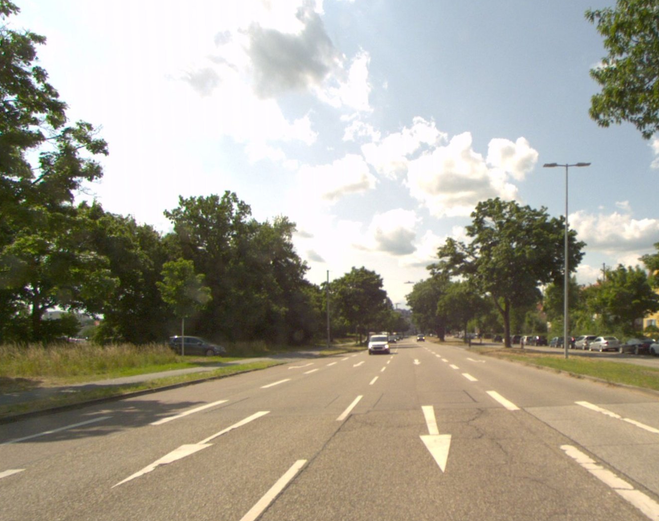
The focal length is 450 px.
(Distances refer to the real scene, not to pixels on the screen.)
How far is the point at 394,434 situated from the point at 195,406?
7.08m

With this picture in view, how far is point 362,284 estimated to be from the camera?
67.8 meters

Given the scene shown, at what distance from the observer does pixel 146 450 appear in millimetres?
7584

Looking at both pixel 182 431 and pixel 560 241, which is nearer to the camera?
pixel 182 431

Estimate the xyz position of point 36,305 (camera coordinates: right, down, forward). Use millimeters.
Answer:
(-20105, 3597, 37238)

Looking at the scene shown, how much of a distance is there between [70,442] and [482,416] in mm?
7589

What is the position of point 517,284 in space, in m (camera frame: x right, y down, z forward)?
(14.25, 1.56, 32.13)

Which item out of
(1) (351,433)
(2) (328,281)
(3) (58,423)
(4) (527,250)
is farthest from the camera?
(2) (328,281)

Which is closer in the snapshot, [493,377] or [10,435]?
[10,435]

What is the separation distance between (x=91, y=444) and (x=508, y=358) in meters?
21.9

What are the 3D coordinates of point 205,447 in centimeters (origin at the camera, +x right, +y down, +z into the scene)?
(-192, 301, 743)

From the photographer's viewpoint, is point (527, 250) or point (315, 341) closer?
point (527, 250)

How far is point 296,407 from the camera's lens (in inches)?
438

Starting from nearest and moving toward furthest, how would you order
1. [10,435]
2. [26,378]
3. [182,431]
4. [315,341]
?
[182,431], [10,435], [26,378], [315,341]

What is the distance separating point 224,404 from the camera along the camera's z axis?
41.7 feet

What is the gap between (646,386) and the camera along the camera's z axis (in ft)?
34.0

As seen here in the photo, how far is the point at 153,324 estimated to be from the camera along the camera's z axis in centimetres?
4110

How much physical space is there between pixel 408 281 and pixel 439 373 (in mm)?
37460

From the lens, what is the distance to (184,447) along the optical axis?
24.7 ft

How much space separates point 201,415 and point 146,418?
117 centimetres

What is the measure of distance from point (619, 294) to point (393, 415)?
129 feet

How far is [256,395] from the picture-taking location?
47.0 feet

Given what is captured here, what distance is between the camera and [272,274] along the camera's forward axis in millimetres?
51000
